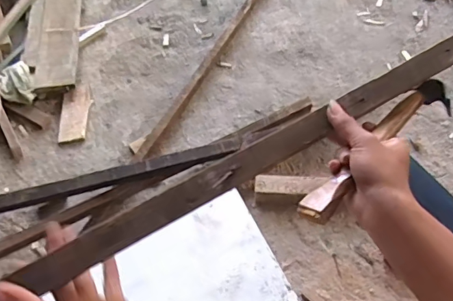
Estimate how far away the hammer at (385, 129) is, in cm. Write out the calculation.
Edges: (299, 213), (445, 88)
Real size across the line of sight ≈ 20.8 cm
Apparent size = √((445 - 299)² + (213 - 88)²) = 192 px
Focal length ≈ 460 px
Distance from the camera = focal length · real size / apparent size = 460 · 20.8 / 192 = 49.8 cm
